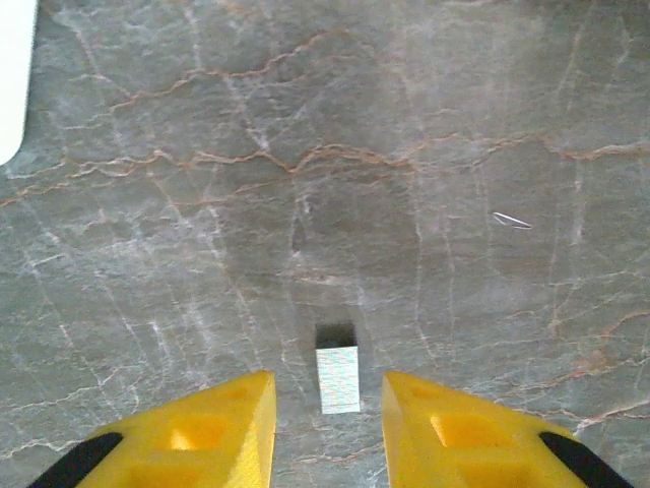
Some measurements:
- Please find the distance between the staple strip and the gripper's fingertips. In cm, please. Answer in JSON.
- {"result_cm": 3.1}
